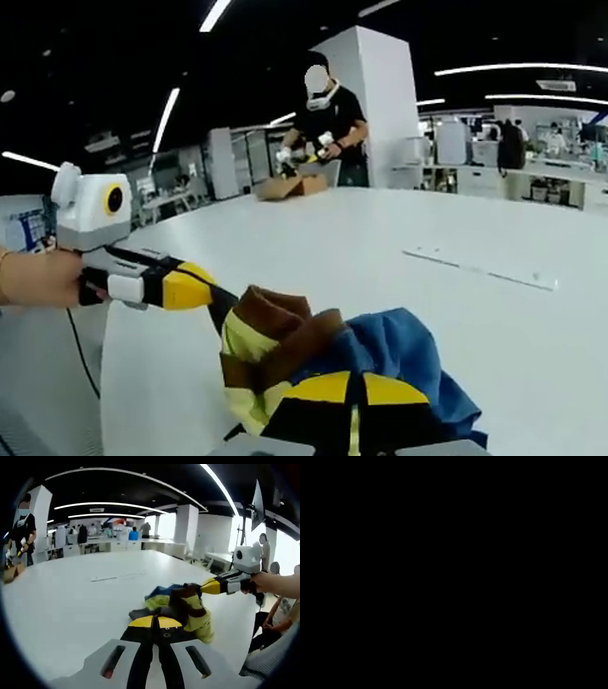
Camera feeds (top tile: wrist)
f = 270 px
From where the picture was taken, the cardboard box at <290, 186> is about one hundred thirty-four centimetres away.
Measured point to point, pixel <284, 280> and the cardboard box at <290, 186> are ninety-two centimetres apart.
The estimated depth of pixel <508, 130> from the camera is one hundred fifty-seven centimetres.
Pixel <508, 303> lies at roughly twenty-seven centimetres from the camera.
